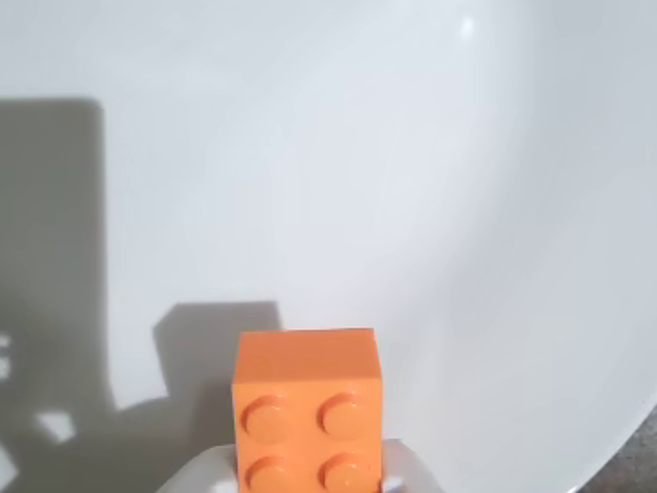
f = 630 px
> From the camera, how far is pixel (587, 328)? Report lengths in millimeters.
105 mm.
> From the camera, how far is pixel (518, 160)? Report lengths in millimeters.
113 mm.
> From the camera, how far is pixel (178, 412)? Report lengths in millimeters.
111 mm.
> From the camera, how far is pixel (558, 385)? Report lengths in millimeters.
104 mm.
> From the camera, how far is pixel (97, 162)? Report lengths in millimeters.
118 mm.
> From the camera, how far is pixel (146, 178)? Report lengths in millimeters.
118 mm.
